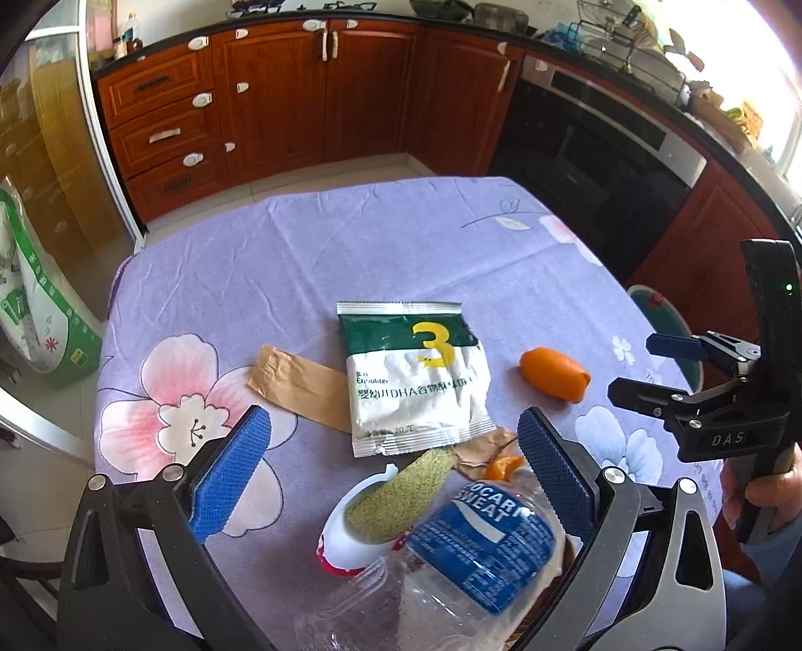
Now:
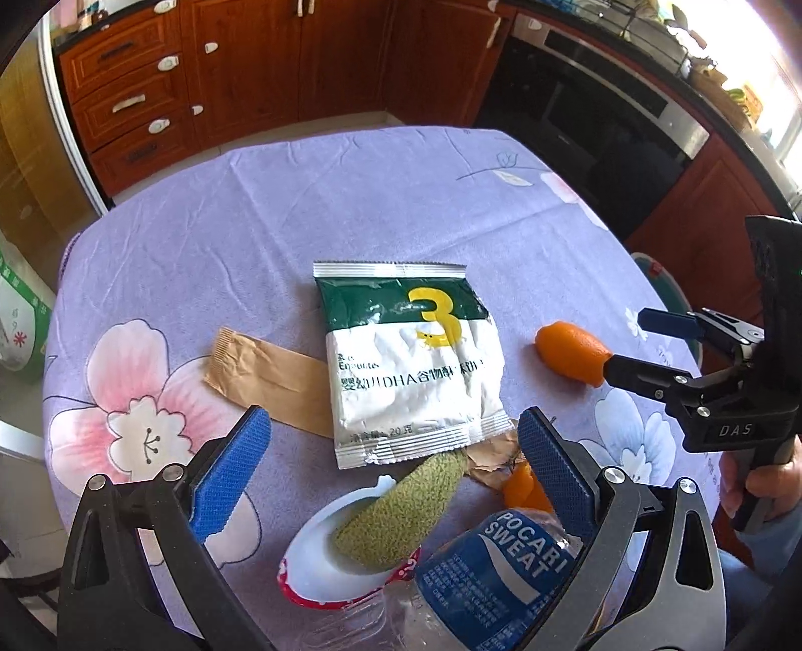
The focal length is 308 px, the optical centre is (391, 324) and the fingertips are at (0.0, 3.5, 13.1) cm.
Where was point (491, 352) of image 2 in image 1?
[480, 372]
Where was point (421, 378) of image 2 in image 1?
[420, 391]
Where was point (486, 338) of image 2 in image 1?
[476, 361]
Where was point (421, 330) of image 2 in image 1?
[422, 355]
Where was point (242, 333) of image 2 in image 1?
[280, 349]
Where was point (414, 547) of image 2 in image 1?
[411, 522]
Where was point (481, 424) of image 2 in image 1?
[469, 427]
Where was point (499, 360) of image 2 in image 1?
[486, 378]
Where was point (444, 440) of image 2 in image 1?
[438, 438]
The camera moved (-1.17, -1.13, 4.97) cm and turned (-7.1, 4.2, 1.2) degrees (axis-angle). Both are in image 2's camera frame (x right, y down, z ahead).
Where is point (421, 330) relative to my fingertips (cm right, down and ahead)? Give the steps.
Match in image 1: (422, 355)
Lens distortion: small
Without the rotation = (422, 355) rotated by (7.1, -4.2, -1.2) degrees = (399, 316)
Parallax in x = 399 - 421 = -22 px
Pixels from centre = 399 - 391 = 8 px
Depth = (focal length × move right - pixels from centre × move ahead) / parallax = (308 × (-1.17) - 8 × 4.97) / (-22) = (-360.36 - 39.76) / (-22) = -400.12 / (-22) = 18.2 cm
Right of the camera = (x - centre x) × depth / focal length = (421 - 391) × 18.2 / 308 = 1.8 cm
Down from the camera = (y - centre y) × depth / focal length = (330 - 324) × 18.2 / 308 = 0.4 cm
From the fingertips = (right, down, depth) - fingertips = (1.8, 0.4, 18.2) - (0.0, 3.5, 13.1) = (1.8, -3.1, 5.1) cm
Between the fingers? no
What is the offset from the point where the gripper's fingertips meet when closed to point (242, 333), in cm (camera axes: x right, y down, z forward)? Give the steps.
Match in image 1: (280, 349)
Lens distortion: small
Without the rotation = (280, 349) rotated by (7.1, -4.2, -1.2) degrees = (254, 314)
Parallax in y = 314 - 333 = -19 px
Pixels from centre = 314 - 324 = -10 px
Depth = (focal length × move down - pixels from centre × move ahead) / parallax = (308 × (-1.13) - (-10) × 4.97) / (-19) = (-348.04 - (-49.7)) / (-19) = -298.34 / (-19) = 15.7 cm
Right of the camera ≈ -8.3 cm
Down from the camera ≈ 0.5 cm
From the fingertips = (right, down, depth) - fingertips = (-8.3, 0.5, 15.7) - (0.0, 3.5, 13.1) = (-8.3, -3.0, 2.6) cm
Between the fingers? no
